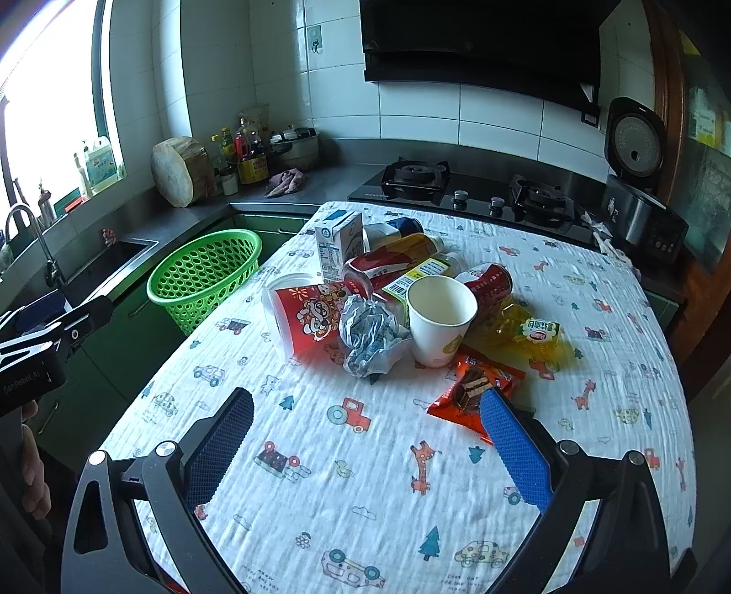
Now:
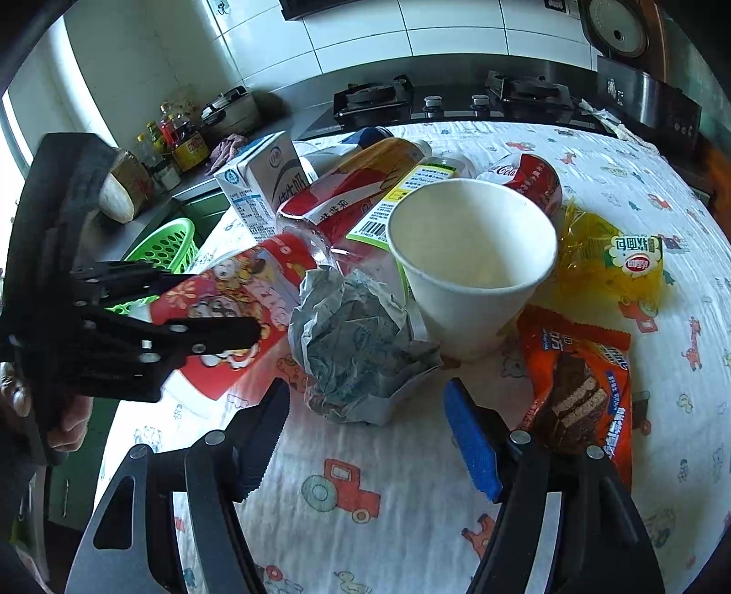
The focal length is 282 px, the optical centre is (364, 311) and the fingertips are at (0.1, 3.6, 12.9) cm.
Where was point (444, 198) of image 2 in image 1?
[436, 284]
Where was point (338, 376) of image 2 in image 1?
[364, 344]
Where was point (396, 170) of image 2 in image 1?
[417, 258]
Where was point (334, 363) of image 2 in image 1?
[362, 337]
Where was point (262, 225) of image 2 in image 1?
[331, 266]
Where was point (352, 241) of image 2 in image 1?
[385, 292]
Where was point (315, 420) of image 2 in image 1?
[342, 377]
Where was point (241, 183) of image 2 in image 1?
[330, 238]
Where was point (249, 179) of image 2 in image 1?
[336, 238]
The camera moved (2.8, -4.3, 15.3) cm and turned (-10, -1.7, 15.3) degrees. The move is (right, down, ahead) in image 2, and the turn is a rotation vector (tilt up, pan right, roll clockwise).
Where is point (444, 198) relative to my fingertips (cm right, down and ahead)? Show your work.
Match in image 1: (436, 284)
Lens distortion: too large to triangulate
Depth ~ 12.9 cm
Right of the camera ~ 4.0 cm
Down from the camera ~ -5.7 cm
From the fingertips = (right, down, depth) - fingertips = (4.0, -5.7, 12.9) - (0.1, 3.6, 12.9) = (3.9, -9.3, 0.0) cm
Would the fingertips close on that exact spot? no
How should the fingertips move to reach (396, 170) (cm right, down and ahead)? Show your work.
Match in image 1: (417, 258)
Lens distortion: too large to triangulate
Depth ~ 20.5 cm
Right of the camera ~ 2.6 cm
Down from the camera ~ -11.3 cm
From the fingertips = (right, down, depth) - fingertips = (2.6, -11.3, 20.5) - (0.1, 3.6, 12.9) = (2.5, -14.9, 7.6) cm
Would the fingertips close on that exact spot? no
